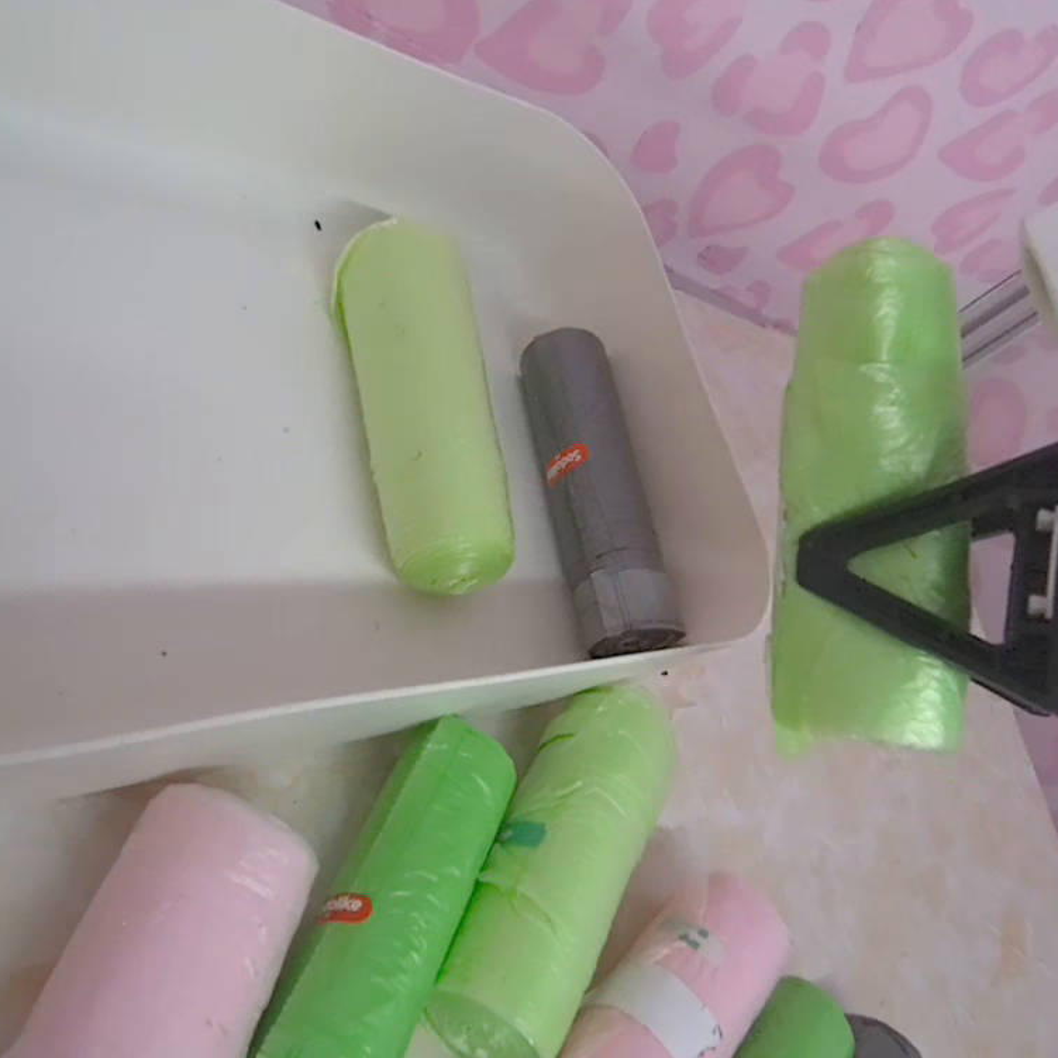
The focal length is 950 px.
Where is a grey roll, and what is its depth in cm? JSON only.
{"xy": [610, 552], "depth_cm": 40.7}
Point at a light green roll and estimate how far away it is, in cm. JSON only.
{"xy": [403, 299], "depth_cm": 37.9}
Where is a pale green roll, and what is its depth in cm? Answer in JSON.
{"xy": [872, 399], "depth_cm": 25.7}
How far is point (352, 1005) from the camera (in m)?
0.27
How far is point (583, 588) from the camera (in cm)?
41.3
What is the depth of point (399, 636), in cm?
36.6
